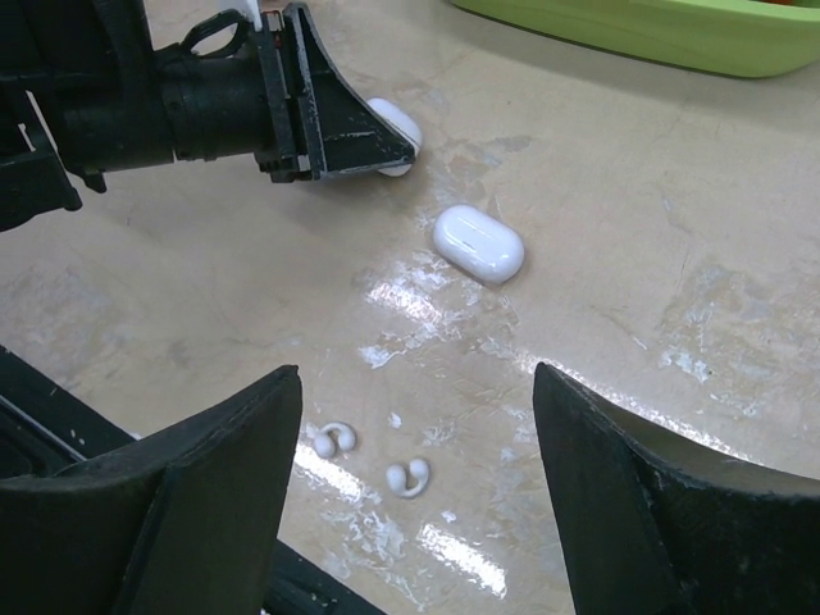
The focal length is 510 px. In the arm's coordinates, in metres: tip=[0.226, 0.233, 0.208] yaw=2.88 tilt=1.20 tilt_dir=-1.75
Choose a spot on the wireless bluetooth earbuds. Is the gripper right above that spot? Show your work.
Wireless bluetooth earbuds: pixel (335, 440)
Spot straight below the gripper: (481, 432)
Offset right in the image ≈ -0.100 m
Offset up in the image ≈ -0.003 m
Image right, in the arm's axes = (cos(yaw), sin(yaw)) = (cos(2.88), sin(2.88)) = (-0.966, 0.259)
Image up, in the arm's axes = (-sin(yaw), cos(yaw)) = (-0.259, -0.966)
Move = offset right * image right + offset up * image up = -0.100 * (-0.966, 0.259) + (-0.003) * (-0.259, -0.966) = (0.097, -0.023) m
Goal = tip + move = (0.226, 0.233) + (0.097, -0.023) = (0.323, 0.210) m
Distance to move = sqrt(0.097^2 + (-0.023)^2) = 0.100 m
Lined up (within 0.02 m)? 0.100 >= 0.02, so no
